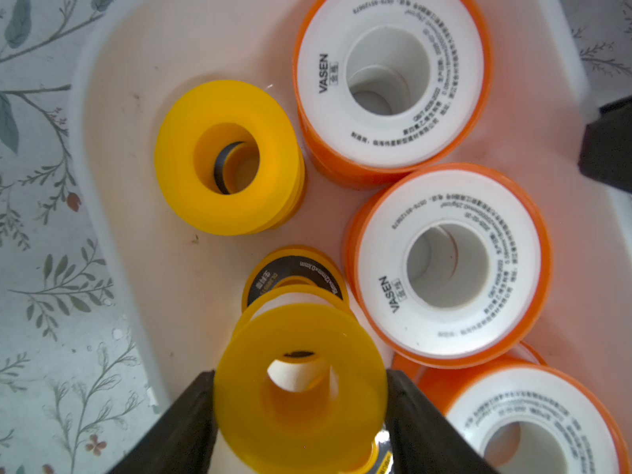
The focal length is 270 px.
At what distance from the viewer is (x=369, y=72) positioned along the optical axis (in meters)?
0.123

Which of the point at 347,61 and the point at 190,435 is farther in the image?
the point at 347,61

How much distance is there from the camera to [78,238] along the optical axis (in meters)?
0.149

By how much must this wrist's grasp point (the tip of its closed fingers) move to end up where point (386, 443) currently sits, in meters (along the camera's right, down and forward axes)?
(0.038, 0.047, 0.039)

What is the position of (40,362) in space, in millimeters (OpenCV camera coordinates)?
(-162, 69, 151)

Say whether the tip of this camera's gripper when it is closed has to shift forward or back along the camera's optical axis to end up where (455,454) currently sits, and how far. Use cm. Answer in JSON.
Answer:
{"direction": "back", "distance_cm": 3.7}

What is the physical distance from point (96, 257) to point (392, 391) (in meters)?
0.167

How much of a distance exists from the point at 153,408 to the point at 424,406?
155mm

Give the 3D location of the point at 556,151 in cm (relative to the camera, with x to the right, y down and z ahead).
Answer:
(9.2, -3.1, 10.5)

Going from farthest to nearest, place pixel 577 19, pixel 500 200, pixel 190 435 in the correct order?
pixel 577 19 > pixel 500 200 > pixel 190 435

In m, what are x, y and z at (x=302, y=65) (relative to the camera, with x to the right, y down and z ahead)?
(-0.006, -0.062, 0.102)

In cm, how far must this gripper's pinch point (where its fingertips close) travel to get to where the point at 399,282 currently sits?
4.9

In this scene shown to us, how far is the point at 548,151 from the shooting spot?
0.354 feet

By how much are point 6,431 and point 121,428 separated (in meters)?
0.071

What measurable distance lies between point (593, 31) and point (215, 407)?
0.240 meters

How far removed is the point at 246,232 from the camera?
0.108 metres

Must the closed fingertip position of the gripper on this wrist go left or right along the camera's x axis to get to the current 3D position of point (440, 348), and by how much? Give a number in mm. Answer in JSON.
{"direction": "right", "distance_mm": 50}

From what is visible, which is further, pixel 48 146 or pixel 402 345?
pixel 48 146

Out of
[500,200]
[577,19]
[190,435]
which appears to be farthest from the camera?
[577,19]

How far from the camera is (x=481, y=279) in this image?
106 millimetres

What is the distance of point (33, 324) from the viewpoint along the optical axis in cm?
15.0

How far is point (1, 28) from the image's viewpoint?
0.474ft

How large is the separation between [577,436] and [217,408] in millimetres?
131

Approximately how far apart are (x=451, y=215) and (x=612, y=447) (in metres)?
0.100

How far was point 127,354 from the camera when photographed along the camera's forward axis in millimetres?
150

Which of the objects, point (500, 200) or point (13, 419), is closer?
point (500, 200)

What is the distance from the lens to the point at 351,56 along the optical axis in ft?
0.343
